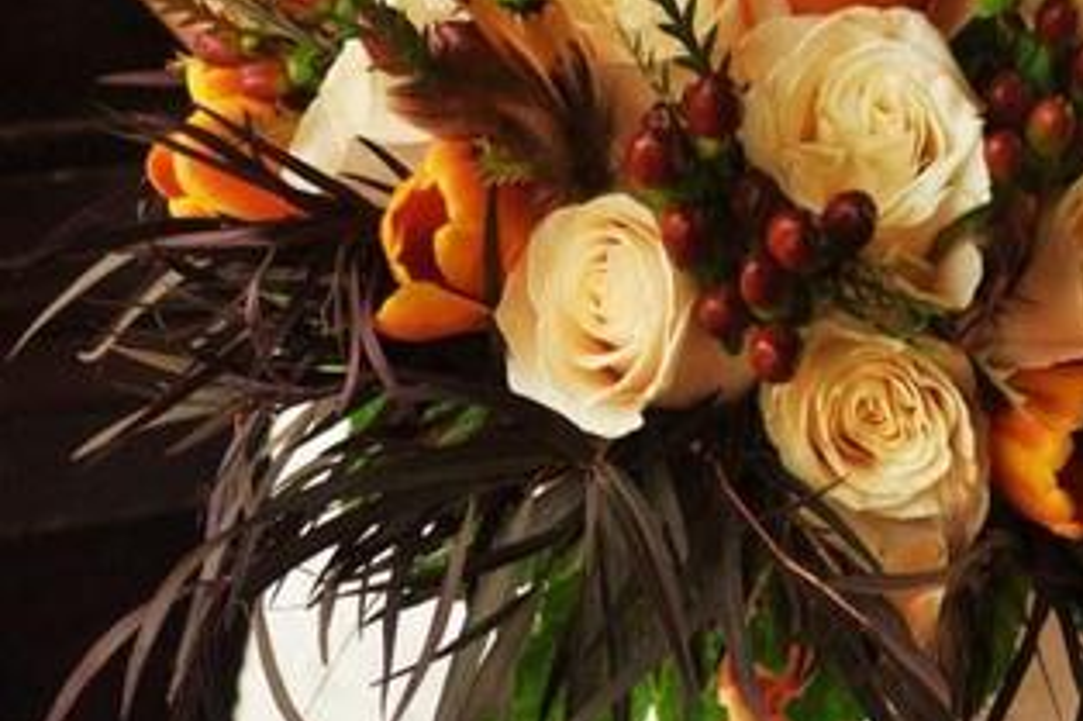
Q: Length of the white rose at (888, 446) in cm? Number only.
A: 7.3
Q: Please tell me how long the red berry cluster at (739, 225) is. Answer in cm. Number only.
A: 6.8
